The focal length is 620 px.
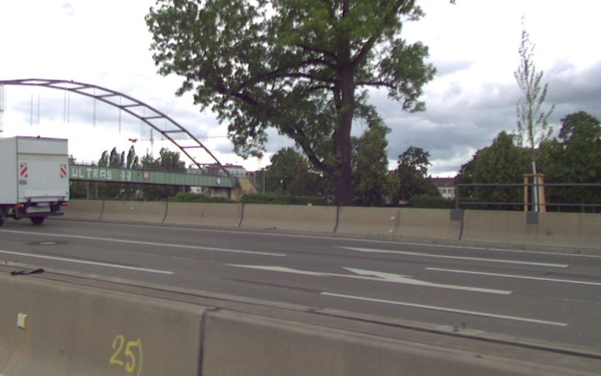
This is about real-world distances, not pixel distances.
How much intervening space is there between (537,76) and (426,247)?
9724 mm

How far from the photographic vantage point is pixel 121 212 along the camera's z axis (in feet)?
75.0

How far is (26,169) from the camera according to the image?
63.4 feet

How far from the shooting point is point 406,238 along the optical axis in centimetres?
1588

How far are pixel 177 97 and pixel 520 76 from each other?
13382mm

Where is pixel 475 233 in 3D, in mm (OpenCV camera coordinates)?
(4114, 1041, 15523)

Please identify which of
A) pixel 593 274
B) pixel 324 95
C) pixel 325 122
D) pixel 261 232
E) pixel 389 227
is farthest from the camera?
pixel 324 95

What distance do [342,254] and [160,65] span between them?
14886 millimetres

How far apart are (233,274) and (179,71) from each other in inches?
651

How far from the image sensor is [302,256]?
12.7 meters

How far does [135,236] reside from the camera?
55.9 feet

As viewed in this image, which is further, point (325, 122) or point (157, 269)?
point (325, 122)

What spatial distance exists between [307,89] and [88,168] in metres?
10.2

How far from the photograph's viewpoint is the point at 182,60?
24642mm

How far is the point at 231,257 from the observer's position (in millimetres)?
12286

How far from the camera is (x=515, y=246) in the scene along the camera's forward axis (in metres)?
14.4

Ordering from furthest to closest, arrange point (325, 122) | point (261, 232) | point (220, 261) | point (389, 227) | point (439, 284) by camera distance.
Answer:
point (325, 122), point (261, 232), point (389, 227), point (220, 261), point (439, 284)

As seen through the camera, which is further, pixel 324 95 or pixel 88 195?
pixel 324 95

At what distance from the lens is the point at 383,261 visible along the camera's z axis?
1202cm

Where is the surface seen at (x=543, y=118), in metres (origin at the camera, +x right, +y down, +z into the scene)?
(7.71, -2.20, 21.12)

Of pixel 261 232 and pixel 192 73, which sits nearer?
pixel 261 232

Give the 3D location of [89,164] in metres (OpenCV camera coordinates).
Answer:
(-7.37, -0.80, 20.79)

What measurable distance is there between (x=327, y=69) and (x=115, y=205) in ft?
33.0
